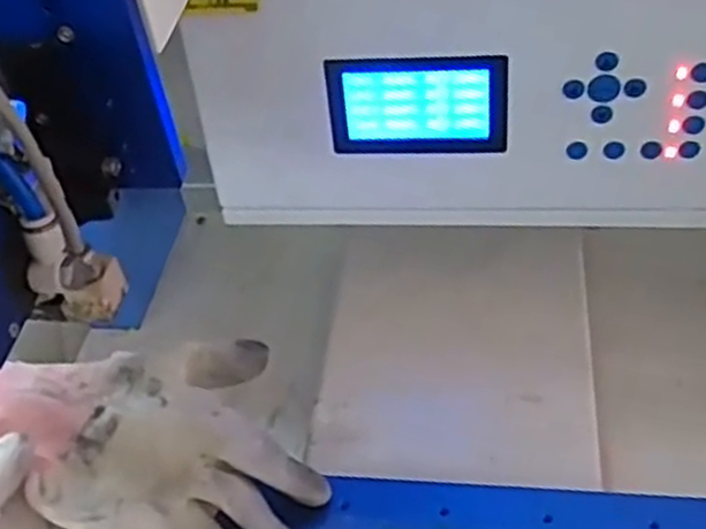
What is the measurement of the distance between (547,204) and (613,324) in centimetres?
9.8

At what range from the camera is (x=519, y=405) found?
0.453 metres

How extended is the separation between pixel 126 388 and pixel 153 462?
37 mm

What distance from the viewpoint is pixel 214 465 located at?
0.392 metres

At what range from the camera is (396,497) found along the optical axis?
40.8cm

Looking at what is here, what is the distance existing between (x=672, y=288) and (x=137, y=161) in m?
0.333

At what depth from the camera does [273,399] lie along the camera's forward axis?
20.08 inches

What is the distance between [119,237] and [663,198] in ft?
1.038

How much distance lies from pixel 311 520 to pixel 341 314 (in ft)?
0.453

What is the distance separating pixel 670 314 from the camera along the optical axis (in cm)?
51.8

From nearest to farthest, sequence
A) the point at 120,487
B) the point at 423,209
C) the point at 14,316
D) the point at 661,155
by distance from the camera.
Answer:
the point at 14,316, the point at 120,487, the point at 661,155, the point at 423,209

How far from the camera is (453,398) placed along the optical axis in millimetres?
462

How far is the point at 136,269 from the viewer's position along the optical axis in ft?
1.850

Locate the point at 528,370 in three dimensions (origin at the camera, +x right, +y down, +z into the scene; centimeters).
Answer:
(9.2, 5.6, 46.9)

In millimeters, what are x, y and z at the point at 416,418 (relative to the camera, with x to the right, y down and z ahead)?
(32, 79, 456)

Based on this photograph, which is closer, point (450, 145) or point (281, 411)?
point (450, 145)

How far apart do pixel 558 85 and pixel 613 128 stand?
0.118 ft

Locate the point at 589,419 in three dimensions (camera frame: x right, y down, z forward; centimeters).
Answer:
(11.8, 7.7, 44.4)

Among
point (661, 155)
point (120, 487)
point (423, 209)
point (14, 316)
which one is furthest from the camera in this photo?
point (423, 209)

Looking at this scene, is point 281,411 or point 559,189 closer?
point 559,189

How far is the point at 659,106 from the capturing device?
0.415 meters

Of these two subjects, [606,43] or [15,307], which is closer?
[15,307]

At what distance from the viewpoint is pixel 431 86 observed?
0.430 metres
